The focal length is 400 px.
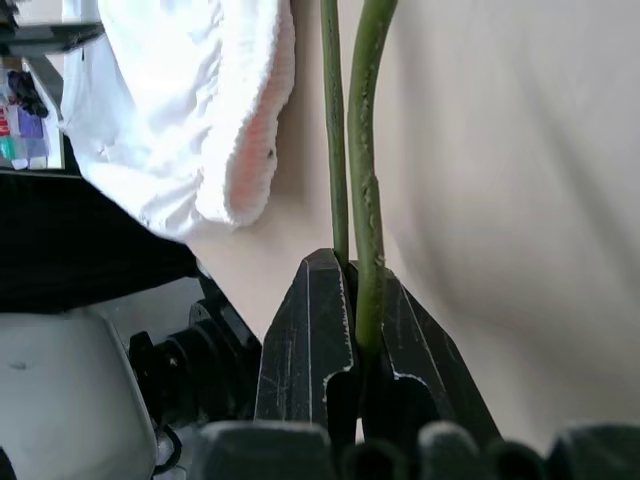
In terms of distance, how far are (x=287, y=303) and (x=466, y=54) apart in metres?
0.069

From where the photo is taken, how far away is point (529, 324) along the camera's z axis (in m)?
0.088

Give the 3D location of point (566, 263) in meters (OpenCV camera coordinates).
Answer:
(0.052, 0.005, 0.081)

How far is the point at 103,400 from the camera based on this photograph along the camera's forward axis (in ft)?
0.895

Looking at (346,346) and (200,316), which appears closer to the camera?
(346,346)

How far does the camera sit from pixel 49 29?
0.220m

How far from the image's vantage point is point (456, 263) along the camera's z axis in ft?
0.328

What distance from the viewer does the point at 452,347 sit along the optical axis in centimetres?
6.5

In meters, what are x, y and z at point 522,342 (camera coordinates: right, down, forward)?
(0.048, 0.024, 0.090)

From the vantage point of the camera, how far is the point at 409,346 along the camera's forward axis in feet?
0.205

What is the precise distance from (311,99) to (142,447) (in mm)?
270

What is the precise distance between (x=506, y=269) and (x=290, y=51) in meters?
0.095

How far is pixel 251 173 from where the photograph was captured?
137 millimetres

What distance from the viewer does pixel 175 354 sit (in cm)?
33.0

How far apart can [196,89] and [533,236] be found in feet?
0.430

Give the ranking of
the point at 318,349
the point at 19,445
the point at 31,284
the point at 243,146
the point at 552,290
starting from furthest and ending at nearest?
the point at 31,284, the point at 19,445, the point at 243,146, the point at 552,290, the point at 318,349

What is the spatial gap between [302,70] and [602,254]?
0.101 m

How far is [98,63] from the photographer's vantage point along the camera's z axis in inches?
10.47

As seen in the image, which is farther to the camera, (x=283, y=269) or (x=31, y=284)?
(x=31, y=284)

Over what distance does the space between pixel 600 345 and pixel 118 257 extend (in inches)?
34.89

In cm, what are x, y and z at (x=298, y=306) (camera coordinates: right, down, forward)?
(-0.3, 1.2, 6.8)

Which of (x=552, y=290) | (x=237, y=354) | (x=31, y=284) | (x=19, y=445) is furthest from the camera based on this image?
(x=31, y=284)

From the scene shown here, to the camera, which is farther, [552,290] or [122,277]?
[122,277]
